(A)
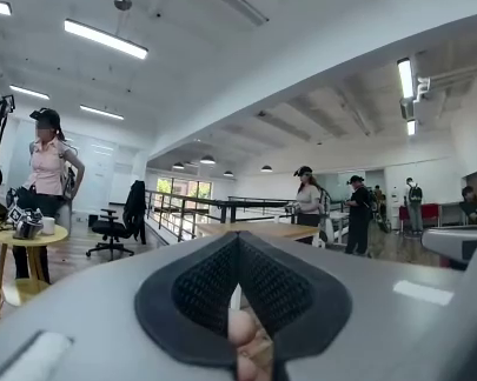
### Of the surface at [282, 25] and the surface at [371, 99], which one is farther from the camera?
surface at [371, 99]

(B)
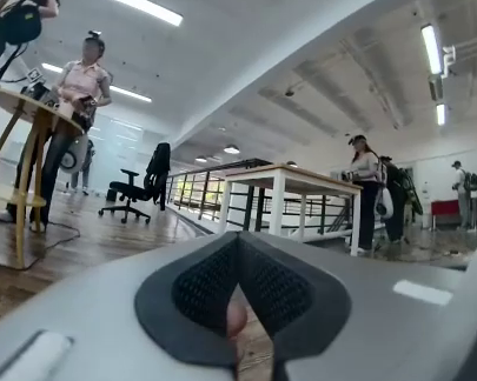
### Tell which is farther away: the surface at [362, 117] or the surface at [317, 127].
surface at [317, 127]

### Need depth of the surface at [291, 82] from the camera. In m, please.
9.88

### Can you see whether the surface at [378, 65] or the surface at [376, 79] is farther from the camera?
surface at [376, 79]

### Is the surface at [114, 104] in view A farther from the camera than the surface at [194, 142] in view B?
no

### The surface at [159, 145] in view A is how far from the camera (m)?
13.30

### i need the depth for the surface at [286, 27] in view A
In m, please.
3.99

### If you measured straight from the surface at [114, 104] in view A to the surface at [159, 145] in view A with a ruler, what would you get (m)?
5.95

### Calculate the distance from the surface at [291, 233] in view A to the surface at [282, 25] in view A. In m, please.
6.63

